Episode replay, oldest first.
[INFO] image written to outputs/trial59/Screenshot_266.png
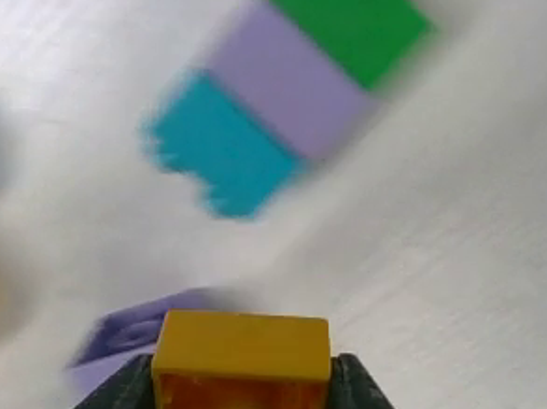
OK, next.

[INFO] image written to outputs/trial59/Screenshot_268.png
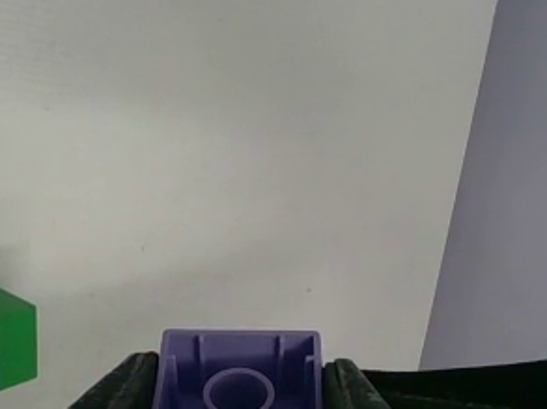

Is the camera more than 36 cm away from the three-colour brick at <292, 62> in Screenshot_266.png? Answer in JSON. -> {"value": false}
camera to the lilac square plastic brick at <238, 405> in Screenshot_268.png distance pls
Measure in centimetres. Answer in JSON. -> {"value_cm": 13.5}
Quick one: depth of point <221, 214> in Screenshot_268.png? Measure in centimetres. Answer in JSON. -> {"value_cm": 40.3}
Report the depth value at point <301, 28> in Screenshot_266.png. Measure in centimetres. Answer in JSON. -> {"value_cm": 14.3}
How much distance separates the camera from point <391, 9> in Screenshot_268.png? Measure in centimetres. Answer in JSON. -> {"value_cm": 50.2}
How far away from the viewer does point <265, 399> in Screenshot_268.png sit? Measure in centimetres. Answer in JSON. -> {"value_cm": 13.1}
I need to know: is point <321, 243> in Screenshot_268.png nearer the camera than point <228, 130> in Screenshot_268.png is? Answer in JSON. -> {"value": false}
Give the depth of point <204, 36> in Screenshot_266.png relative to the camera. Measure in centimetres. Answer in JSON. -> {"value_cm": 17.5}
